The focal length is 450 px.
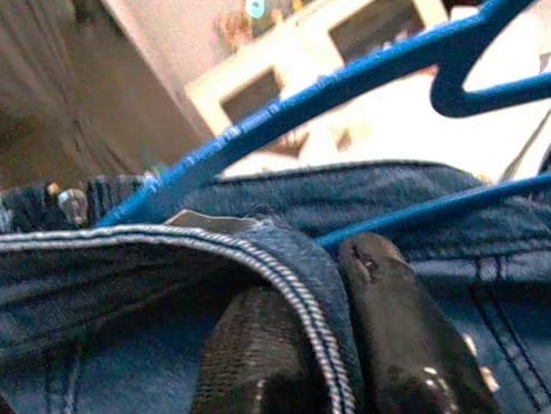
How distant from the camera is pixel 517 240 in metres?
0.13

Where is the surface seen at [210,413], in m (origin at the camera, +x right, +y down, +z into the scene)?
(-0.008, 0.026, 0.055)

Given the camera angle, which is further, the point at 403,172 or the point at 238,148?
the point at 403,172

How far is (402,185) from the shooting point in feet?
0.40

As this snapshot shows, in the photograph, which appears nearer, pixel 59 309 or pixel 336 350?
pixel 336 350

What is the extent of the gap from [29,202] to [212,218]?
42 mm

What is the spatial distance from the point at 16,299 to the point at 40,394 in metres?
0.03

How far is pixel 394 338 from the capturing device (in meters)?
0.06

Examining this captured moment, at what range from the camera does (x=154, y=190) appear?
0.09 metres

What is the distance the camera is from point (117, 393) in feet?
0.34

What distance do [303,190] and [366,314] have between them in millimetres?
57

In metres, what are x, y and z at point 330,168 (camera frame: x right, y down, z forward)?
(0.015, -0.010, 0.122)

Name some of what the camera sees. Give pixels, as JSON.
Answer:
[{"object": "hanger", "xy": [397, 55]}]

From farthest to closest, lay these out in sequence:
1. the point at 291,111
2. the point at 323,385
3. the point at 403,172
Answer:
1. the point at 403,172
2. the point at 291,111
3. the point at 323,385

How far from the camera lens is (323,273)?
71mm

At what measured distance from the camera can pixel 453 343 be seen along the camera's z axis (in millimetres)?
60

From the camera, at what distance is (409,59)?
8.4 centimetres

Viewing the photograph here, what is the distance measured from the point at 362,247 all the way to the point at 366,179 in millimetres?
41
